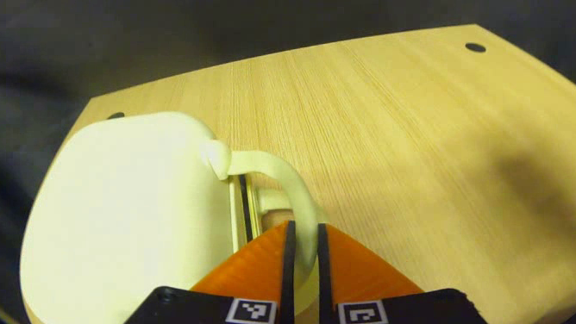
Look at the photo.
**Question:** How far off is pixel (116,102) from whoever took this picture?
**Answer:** roughly 21.0 inches

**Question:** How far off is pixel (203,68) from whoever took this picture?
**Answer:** roughly 22.6 inches

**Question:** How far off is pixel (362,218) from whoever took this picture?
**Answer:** roughly 11.6 inches

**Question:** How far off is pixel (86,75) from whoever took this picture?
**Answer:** roughly 20.2 inches

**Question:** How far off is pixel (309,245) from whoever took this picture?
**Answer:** roughly 5.6 inches

